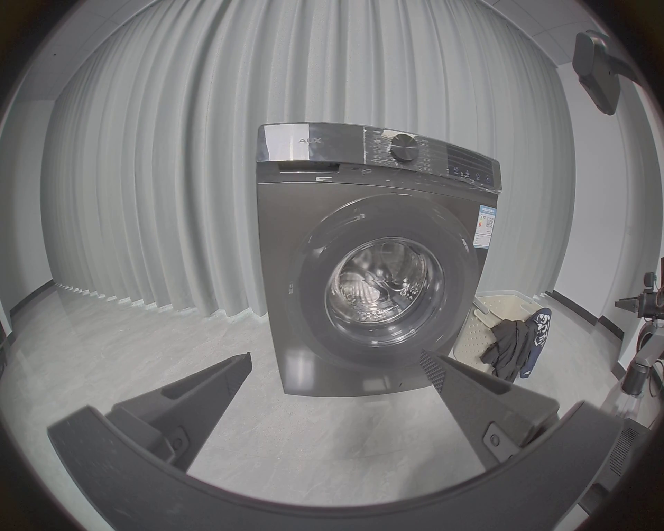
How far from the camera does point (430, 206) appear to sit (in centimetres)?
31.3

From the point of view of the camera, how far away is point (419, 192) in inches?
13.21

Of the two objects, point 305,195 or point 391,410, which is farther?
point 391,410

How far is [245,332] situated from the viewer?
2.941ft

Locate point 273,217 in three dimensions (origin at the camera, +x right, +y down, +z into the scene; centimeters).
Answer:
(-12.0, -9.8, 35.4)

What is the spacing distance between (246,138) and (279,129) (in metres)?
0.599

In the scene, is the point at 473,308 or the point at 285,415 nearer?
the point at 285,415

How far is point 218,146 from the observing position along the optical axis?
0.709m

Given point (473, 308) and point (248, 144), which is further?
point (248, 144)

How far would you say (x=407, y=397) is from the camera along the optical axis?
573mm

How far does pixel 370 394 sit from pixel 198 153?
1.366 meters

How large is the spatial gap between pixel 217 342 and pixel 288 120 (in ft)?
3.745

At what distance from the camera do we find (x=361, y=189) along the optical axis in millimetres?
334

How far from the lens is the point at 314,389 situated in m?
0.551

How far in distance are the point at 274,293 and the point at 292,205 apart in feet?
0.679

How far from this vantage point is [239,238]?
0.889m

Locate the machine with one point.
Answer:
[374, 255]

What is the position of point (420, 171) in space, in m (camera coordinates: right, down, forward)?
(0.179, -0.188, 0.315)
